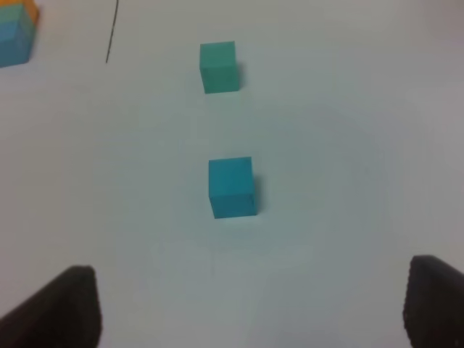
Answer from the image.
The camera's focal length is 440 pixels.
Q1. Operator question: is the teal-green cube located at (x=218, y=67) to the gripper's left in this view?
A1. Yes

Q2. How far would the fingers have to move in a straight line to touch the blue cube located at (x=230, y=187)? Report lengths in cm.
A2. Looks like 26.3 centimetres.

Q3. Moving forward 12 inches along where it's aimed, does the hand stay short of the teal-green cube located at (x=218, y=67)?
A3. Yes

